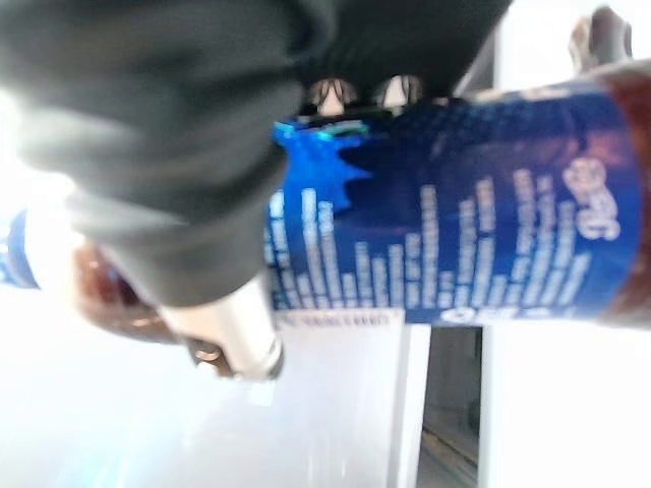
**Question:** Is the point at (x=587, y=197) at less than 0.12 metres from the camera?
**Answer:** yes

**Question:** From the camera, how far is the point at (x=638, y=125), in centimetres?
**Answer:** about 6.0 centimetres

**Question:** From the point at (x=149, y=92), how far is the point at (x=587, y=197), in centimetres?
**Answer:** about 7.9 centimetres

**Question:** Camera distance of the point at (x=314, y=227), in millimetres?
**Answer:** about 72 millimetres

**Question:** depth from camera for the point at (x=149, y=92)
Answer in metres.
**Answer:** about 0.039 metres

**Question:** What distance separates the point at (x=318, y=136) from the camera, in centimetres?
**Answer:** about 7.3 centimetres

